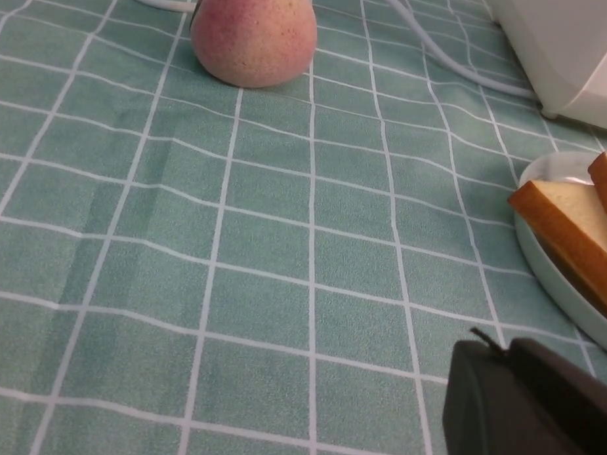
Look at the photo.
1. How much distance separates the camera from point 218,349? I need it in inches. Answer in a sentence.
Point 218,349 is at a depth of 8.7 in.
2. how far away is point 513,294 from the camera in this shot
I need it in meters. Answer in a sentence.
The z-distance from the camera to point 513,294 is 0.310 m.
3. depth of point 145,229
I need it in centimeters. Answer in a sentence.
Point 145,229 is at a depth of 24.8 cm.
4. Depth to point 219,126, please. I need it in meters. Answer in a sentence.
The range from the camera to point 219,126 is 0.318 m.
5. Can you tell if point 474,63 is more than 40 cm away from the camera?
Yep
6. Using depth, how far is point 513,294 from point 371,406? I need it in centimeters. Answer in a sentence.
The estimated distance from point 371,406 to point 513,294 is 11.9 cm.
